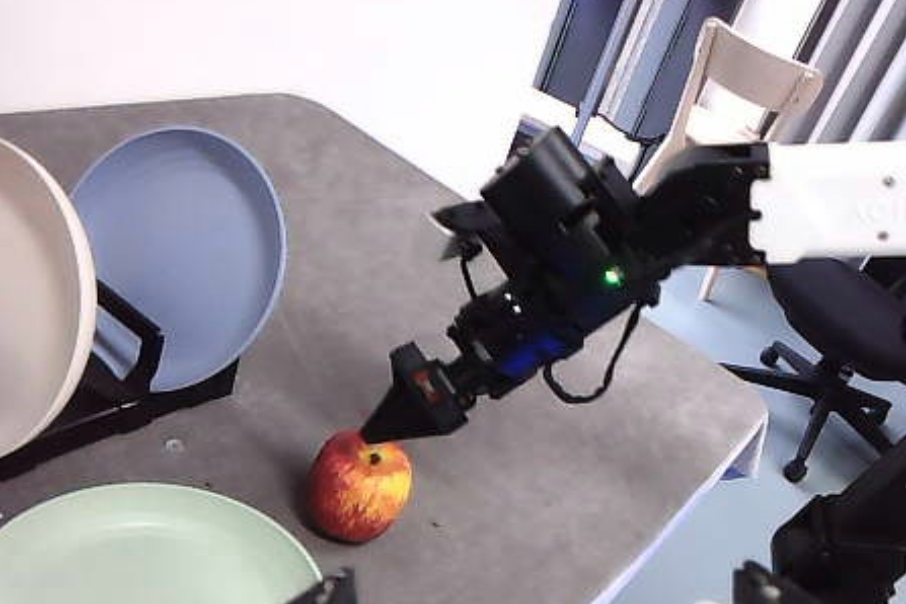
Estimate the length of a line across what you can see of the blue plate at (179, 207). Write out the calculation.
Physical span: about 18.0 cm
Edge pixels: (138, 137), (243, 349)
Span in the image = sqrt((243 - 138)^2 + (349 - 137)^2) = 237 px
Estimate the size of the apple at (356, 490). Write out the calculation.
Physical span: about 7.4 cm
Edge pixels: (340, 540), (372, 444)
Span in the image = sqrt((372 - 340)^2 + (540 - 444)^2) = 101 px
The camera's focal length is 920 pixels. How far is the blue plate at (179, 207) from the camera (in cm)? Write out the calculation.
Distance from the camera = focal length * physical span / span in the image = 920 * 18.0 / 237 = 69.9 cm
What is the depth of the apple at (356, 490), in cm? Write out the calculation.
Distance from the camera = focal length * physical span / span in the image = 920 * 7.4 / 101 = 67.4 cm
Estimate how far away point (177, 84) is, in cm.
113.0
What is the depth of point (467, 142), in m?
1.742
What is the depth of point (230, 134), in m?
1.112
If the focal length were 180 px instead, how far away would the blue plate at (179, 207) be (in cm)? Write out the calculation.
Distance from the camera = focal length * physical span / span in the image = 180 * 18.0 / 237 = 13.7 cm
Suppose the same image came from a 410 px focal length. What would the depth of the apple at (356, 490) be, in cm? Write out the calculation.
Distance from the camera = focal length * physical span / span in the image = 410 * 7.4 / 101 = 30.0 cm
